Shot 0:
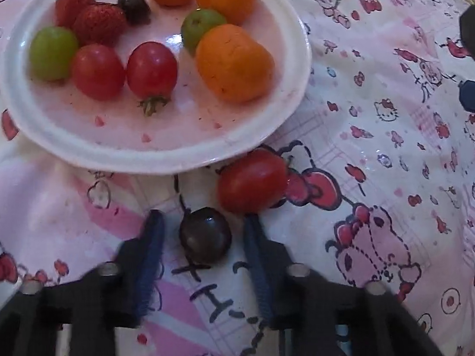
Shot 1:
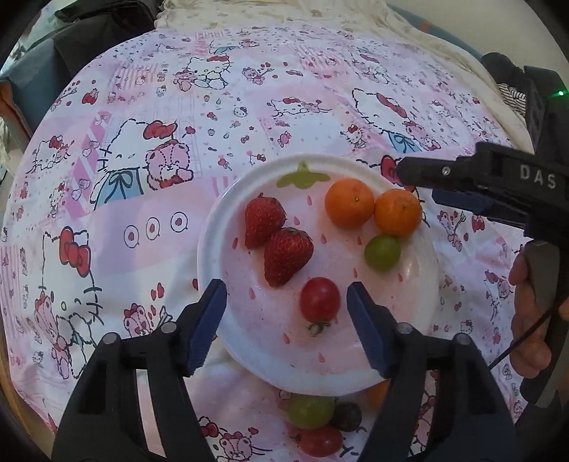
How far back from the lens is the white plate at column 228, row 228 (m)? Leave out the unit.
0.160
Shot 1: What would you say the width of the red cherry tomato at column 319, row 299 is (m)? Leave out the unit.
0.029
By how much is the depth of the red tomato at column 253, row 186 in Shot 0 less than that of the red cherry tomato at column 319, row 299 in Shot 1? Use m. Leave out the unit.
0.026
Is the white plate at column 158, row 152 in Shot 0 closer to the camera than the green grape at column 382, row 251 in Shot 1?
Yes.
